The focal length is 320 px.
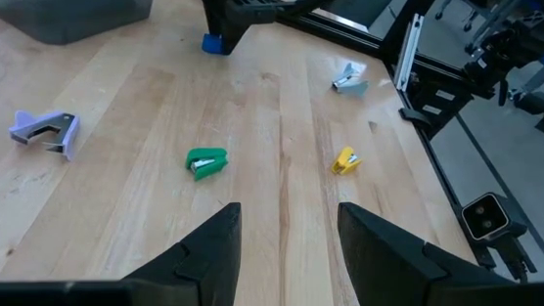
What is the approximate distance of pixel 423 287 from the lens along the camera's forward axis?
0.061m

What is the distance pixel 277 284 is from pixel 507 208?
268 millimetres

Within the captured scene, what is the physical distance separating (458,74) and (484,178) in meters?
1.824

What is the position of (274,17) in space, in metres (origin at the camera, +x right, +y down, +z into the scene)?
(0.002, -0.164, 0.384)

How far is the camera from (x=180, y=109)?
35.3cm

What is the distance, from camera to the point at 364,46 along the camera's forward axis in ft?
2.180

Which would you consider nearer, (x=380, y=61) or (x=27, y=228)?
(x=27, y=228)

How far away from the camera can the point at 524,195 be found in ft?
7.324

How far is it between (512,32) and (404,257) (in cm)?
78.7

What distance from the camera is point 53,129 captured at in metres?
0.260

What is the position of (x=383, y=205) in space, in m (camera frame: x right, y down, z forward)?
(0.124, 0.059, 0.359)

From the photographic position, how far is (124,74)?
0.360 m

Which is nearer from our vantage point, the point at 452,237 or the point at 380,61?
the point at 452,237

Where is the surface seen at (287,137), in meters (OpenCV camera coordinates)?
(0.018, -0.019, 0.385)

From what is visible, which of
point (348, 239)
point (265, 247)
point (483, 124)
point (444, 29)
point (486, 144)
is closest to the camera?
point (348, 239)

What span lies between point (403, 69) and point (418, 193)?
0.310 metres

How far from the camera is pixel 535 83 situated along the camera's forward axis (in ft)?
11.254

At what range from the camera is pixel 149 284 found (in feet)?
0.126

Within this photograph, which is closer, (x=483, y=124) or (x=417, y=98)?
(x=417, y=98)

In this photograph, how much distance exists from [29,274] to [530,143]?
3.673 meters

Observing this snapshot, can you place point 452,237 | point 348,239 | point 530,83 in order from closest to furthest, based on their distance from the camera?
point 348,239 → point 452,237 → point 530,83

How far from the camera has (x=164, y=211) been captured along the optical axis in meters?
0.258

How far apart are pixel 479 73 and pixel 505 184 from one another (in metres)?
1.941
